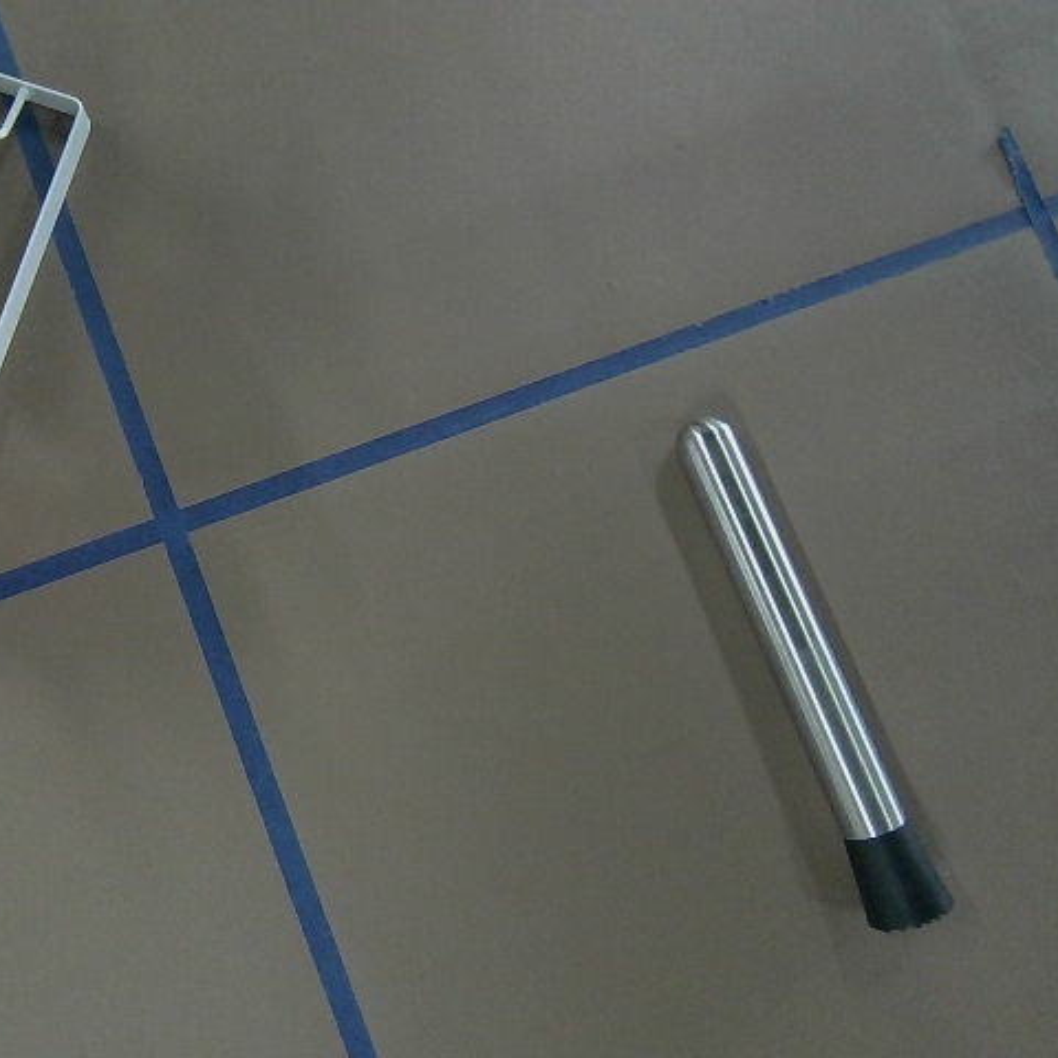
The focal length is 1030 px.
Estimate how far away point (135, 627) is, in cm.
40.1
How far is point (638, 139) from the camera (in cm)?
44.6
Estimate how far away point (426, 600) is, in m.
0.411
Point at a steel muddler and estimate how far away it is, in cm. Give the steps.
Location: (812, 660)
Opposite edges: (710, 417), (917, 925)
Span in pixels = sqrt((917 - 710)^2 + (925 - 417)^2) = 549 px
True span ≈ 21.3 cm
Depth = focal length * true span / span in pixels = 1030 * 21.3 / 549 = 40.0 cm
